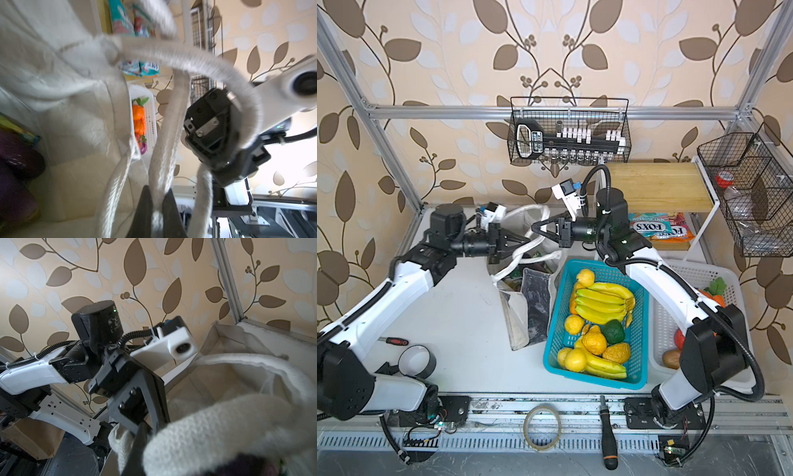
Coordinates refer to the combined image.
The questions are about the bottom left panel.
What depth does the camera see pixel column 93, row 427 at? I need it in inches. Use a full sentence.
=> In camera coordinates, pixel column 93, row 427 has a depth of 17.2 inches.
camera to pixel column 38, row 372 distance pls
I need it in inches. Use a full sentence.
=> From where the picture was taken, pixel column 38, row 372 is about 9.8 inches away.
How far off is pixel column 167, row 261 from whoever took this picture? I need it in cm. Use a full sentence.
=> Seen from the camera, pixel column 167, row 261 lies at a depth of 56.4 centimeters.
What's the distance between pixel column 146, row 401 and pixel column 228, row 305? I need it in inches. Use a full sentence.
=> The distance separating pixel column 146, row 401 and pixel column 228, row 305 is roughly 29.1 inches.
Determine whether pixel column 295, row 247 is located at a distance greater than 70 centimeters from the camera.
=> No
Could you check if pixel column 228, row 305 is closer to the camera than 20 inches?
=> No
